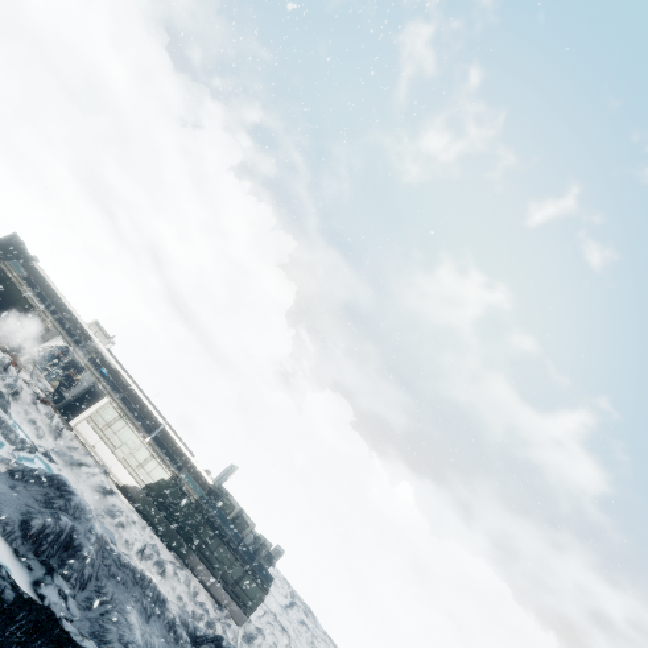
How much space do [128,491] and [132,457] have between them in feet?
7.14

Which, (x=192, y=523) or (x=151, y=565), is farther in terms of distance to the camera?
(x=192, y=523)

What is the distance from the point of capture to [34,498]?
15.8 m

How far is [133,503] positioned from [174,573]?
5830mm

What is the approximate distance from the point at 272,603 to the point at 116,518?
28299 mm

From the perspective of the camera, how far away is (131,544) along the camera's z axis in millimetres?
25148

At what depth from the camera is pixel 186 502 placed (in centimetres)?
3181

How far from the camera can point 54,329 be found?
102ft

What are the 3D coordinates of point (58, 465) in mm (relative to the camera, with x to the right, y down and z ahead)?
(-14454, 7593, 25052)

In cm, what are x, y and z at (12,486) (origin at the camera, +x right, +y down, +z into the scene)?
(-1047, 539, 1561)

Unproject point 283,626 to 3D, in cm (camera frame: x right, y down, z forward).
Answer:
(-376, 2930, 4419)

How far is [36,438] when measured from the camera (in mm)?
24895

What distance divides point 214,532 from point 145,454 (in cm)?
744

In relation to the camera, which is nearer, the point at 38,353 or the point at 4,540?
the point at 4,540

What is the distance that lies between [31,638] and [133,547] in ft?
57.5

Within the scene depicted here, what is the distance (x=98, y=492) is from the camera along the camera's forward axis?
26220mm

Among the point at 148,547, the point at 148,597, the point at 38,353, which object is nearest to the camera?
the point at 148,597

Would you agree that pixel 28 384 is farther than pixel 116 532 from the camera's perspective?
Yes

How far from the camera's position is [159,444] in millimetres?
38118

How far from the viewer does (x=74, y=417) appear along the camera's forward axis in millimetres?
30363

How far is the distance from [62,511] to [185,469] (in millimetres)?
17873

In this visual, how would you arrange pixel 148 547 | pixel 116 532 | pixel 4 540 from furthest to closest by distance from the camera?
pixel 148 547 → pixel 116 532 → pixel 4 540

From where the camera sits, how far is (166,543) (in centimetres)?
3093
